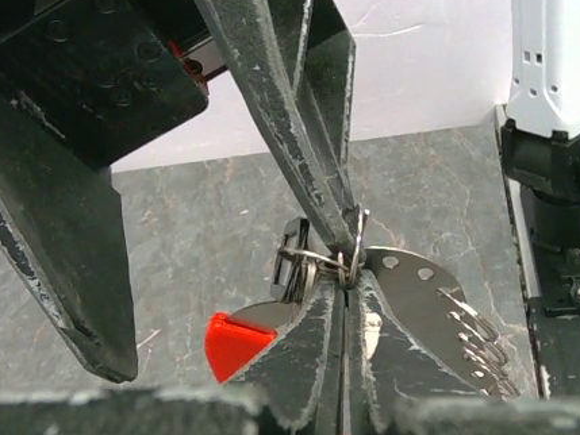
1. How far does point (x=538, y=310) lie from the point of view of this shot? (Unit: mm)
It's 502 millimeters away.
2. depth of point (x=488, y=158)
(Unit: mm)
Roughly 713 millimeters from the viewpoint.
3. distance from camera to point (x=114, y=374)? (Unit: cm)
I'd say 14.0 centimeters.
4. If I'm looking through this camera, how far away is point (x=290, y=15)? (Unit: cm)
It's roughly 14.7 centimeters from the lens.
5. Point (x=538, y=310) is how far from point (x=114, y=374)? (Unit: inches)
I'd say 17.7 inches.
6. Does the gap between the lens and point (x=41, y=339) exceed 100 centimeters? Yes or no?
No
